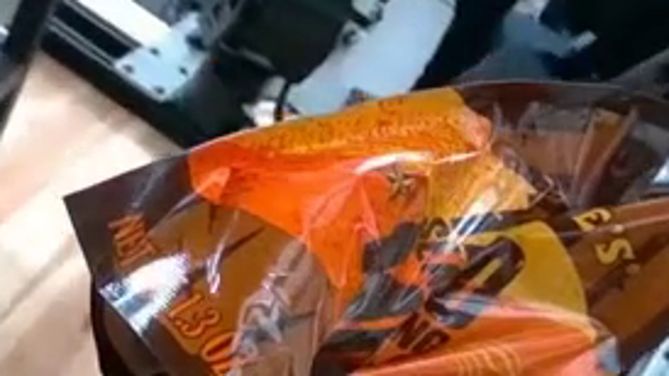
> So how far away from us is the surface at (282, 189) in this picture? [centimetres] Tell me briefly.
10.4 cm from the camera.
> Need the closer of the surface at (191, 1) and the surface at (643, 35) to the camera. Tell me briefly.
The surface at (643, 35) is closer.
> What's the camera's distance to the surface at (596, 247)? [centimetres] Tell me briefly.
Estimated at 12.5 cm.
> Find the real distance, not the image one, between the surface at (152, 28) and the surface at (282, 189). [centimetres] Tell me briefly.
Roughly 69.9 cm.
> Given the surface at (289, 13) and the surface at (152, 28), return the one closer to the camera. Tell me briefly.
Should be the surface at (289, 13).
